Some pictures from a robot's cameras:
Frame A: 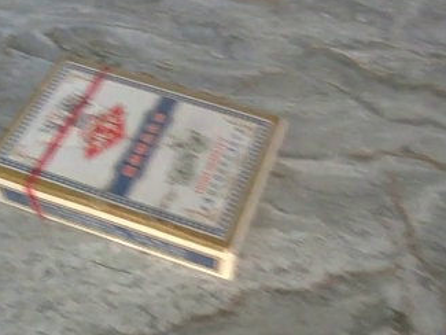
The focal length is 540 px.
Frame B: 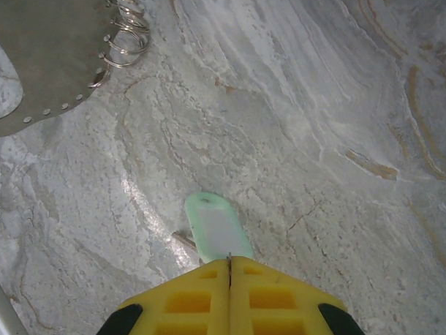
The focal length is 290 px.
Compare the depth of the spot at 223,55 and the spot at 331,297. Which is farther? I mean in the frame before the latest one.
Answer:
The spot at 223,55 is further away.
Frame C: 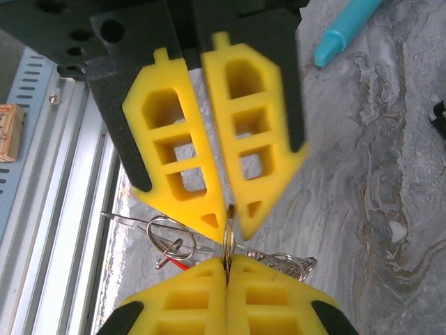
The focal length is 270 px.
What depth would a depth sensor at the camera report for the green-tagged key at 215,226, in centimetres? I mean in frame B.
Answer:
12.2 cm from the camera.
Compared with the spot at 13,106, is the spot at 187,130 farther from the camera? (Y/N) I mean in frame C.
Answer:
N
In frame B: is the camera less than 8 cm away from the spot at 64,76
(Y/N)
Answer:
N
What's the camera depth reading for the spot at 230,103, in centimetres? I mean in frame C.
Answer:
Close to 7.6 cm.
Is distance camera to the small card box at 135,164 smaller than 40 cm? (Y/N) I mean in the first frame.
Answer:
Y
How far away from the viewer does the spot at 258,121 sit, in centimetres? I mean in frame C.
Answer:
The depth is 8.8 cm.
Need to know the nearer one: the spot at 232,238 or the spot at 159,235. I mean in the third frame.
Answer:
The spot at 232,238 is the nearer one.
